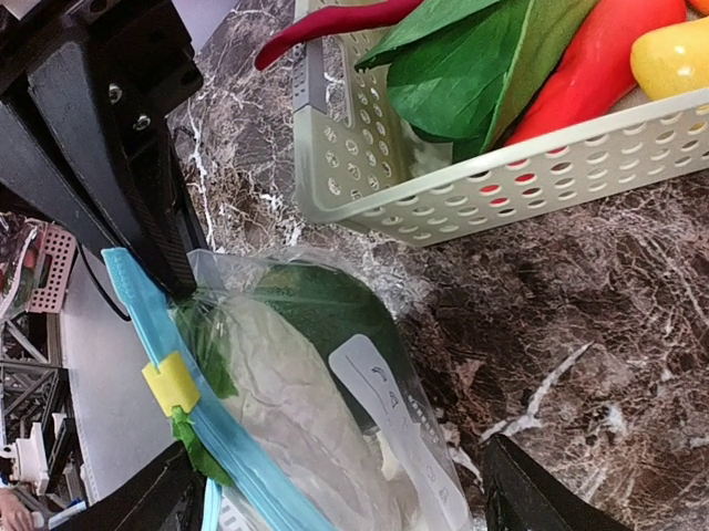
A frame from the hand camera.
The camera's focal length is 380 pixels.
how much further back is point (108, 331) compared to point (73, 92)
40.1 centimetres
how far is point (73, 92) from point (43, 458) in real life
95.7 centimetres
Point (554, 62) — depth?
14.2 centimetres
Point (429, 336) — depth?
19.8 centimetres
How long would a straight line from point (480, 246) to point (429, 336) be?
5.5 centimetres
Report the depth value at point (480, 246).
19.1 centimetres
